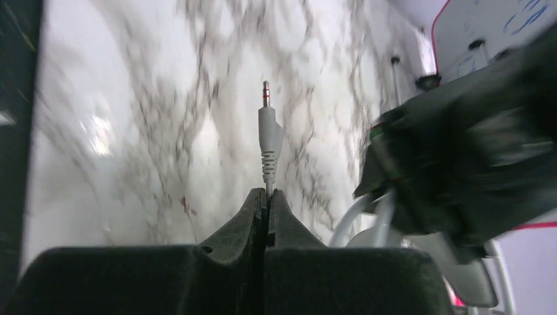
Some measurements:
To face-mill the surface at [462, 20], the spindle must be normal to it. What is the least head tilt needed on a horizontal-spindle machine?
40 degrees
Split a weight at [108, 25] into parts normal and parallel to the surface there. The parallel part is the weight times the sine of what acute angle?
0 degrees
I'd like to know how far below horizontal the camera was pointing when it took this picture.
45 degrees
